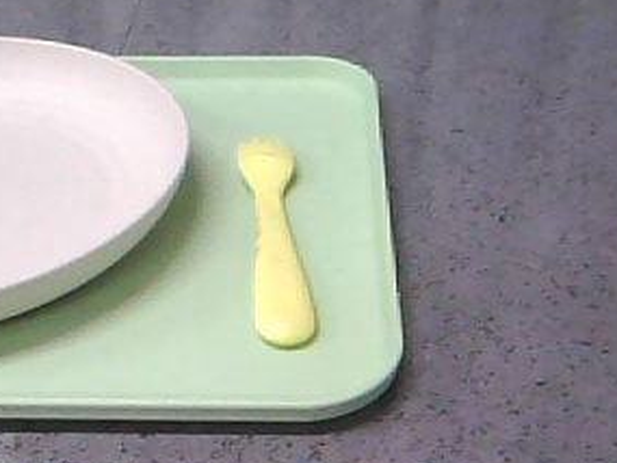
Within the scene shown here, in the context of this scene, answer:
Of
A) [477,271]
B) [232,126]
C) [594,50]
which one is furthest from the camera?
[594,50]

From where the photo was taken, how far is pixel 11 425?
1.128 feet

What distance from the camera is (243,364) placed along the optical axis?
1.201 feet

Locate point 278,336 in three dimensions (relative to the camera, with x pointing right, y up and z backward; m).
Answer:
(-0.011, -0.037, -0.374)

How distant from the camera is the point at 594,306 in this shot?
39.9 centimetres

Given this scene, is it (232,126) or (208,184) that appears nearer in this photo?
(208,184)

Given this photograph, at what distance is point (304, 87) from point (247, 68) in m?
0.031

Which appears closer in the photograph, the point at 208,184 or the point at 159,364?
the point at 159,364

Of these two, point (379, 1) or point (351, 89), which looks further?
point (379, 1)

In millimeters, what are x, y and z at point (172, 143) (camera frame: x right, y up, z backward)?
(-58, 37, -453)

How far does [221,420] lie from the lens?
336 millimetres

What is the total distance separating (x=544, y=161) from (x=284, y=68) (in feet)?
0.472

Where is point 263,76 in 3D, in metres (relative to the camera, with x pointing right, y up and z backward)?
(-0.024, 0.079, -0.554)

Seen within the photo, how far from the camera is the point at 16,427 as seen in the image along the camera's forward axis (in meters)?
0.343

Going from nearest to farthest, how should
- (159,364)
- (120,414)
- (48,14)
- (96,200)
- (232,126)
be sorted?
(120,414), (159,364), (96,200), (232,126), (48,14)

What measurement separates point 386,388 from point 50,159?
209mm

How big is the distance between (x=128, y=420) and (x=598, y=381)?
0.520 ft

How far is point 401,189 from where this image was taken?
0.469 metres

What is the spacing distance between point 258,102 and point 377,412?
0.227 meters

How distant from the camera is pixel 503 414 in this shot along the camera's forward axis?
13.76 inches

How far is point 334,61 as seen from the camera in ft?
1.788

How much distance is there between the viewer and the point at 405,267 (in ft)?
1.379

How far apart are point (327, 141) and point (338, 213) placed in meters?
0.063
